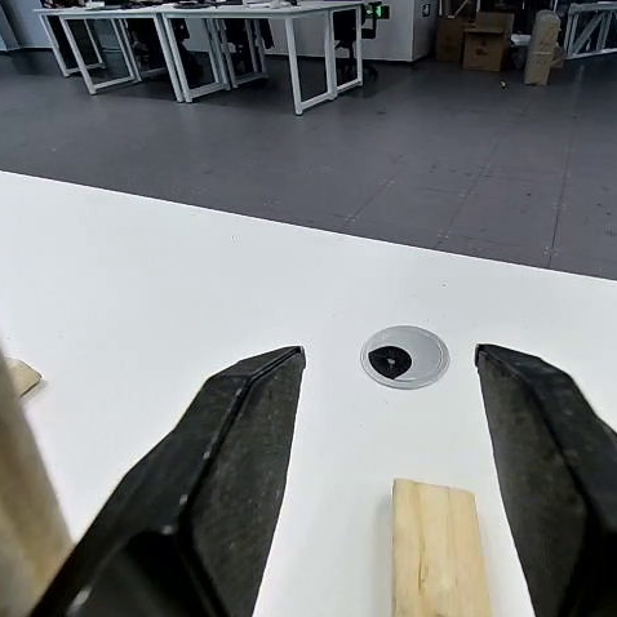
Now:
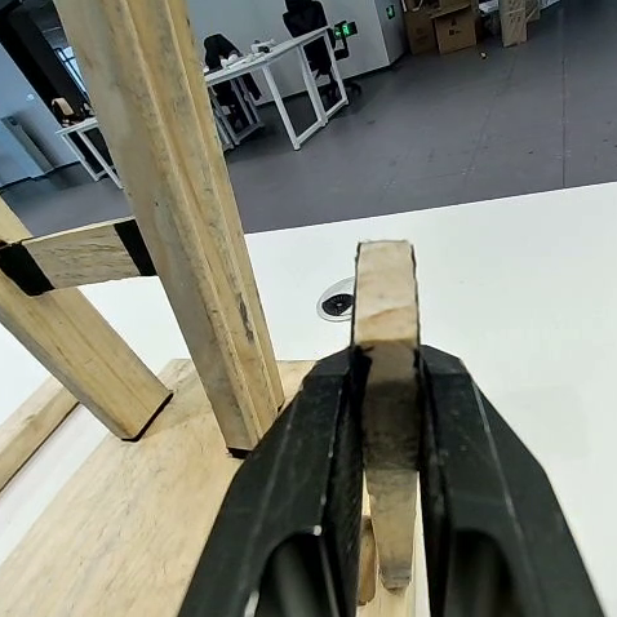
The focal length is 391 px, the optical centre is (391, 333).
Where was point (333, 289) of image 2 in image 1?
[380, 338]
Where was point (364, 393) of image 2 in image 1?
on the gripper
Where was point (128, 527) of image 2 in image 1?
out of view
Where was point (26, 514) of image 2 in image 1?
out of view
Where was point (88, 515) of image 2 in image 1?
out of view
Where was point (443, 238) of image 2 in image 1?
[519, 308]
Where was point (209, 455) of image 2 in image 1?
hidden
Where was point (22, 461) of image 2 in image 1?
out of view
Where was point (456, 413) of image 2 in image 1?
on the gripper
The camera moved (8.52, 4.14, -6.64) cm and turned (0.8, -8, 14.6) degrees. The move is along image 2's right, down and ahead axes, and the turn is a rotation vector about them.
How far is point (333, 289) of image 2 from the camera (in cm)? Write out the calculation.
Match in image 1: (380, 338)
Lens distortion: small
With the camera's turn undone = (380, 338) rotated by (-0.8, 8, -14.6) degrees = (437, 339)
Shift in x = 437 - 333 = 104 px
Pixels from centre = 437 - 391 = 46 px
Depth = (focal length × move right - pixels from centre × move ahead) / shift = (391 × 8.52 - 46 × (-6.64)) / 104 = (3331.32 - (-305.44)) / 104 = 3636.76 / 104 = 35.0 cm
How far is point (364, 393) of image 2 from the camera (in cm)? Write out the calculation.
Match in image 1: it moves with the camera, so can't triangulate
Depth by eye ≈ 7.9 cm
